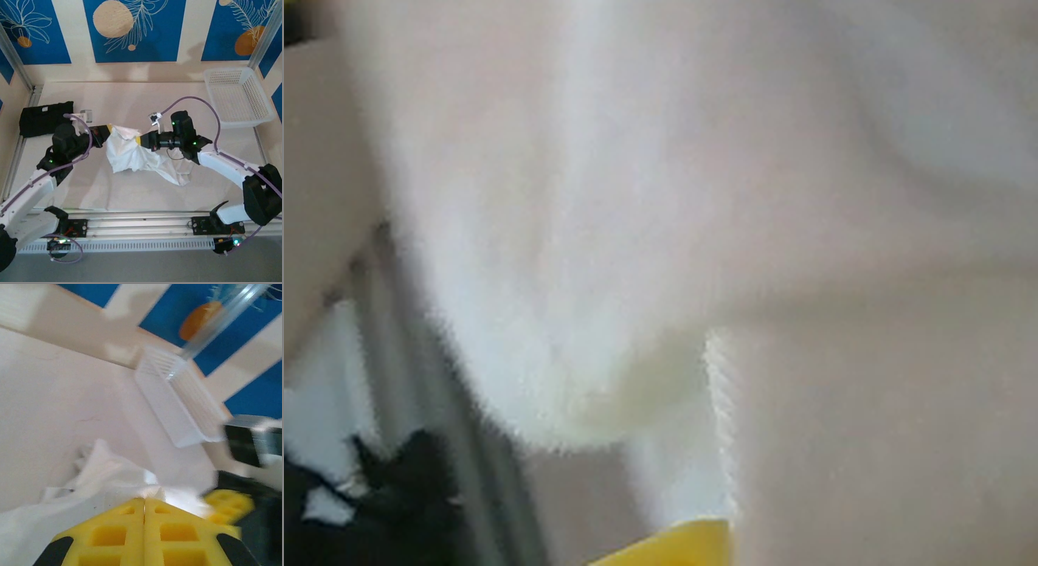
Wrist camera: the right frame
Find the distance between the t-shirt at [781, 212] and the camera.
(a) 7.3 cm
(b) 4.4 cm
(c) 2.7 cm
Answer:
(a)
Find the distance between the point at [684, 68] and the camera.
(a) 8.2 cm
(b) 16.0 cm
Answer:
(a)
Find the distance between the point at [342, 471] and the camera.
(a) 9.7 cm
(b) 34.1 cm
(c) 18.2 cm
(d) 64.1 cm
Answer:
(d)
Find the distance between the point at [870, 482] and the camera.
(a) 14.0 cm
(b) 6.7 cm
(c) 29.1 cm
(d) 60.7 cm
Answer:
(b)
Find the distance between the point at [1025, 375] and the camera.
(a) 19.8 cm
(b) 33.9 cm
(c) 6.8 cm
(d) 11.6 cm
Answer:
(c)
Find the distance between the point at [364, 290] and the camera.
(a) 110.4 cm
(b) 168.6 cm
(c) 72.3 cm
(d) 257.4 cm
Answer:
(c)
